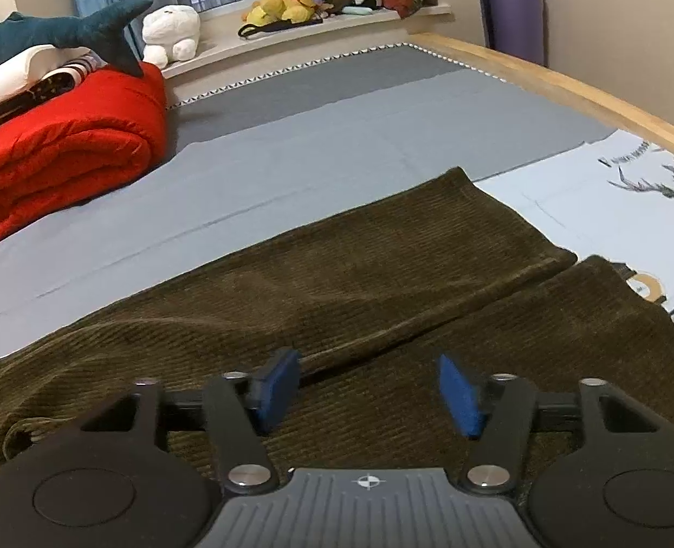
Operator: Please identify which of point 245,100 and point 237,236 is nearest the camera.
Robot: point 237,236
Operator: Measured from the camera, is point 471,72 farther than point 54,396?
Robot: yes
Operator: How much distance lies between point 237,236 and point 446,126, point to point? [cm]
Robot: 42.7 centimeters
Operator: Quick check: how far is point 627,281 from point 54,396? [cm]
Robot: 65.6 centimeters
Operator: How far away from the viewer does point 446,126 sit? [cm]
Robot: 70.0 centimeters
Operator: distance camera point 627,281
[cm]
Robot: 35.0 centimeters
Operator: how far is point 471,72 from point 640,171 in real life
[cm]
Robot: 60.5 centimeters
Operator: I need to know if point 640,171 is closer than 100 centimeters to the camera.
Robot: yes
